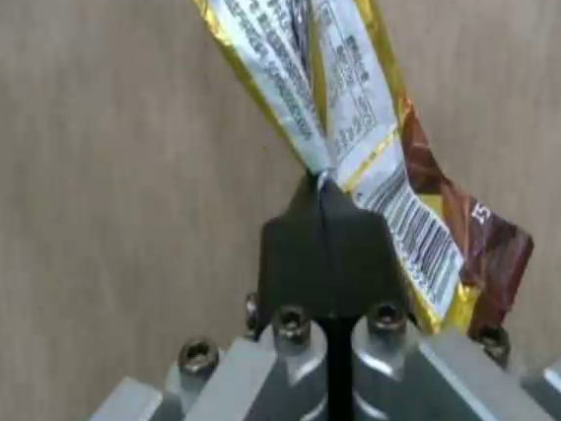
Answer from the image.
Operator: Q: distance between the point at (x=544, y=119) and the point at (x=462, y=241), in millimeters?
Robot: 145 mm.
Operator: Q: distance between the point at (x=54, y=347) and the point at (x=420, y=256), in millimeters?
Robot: 160 mm.
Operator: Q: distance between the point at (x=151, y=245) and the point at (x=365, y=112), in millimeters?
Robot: 124 mm.
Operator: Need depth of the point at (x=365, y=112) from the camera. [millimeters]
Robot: 164 mm.
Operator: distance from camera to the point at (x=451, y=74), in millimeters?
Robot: 290 mm.
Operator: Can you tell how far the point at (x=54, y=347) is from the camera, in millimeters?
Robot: 220 mm.
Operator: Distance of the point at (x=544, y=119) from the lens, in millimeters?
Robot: 281 mm.
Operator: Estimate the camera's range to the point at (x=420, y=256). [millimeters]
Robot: 171 mm.
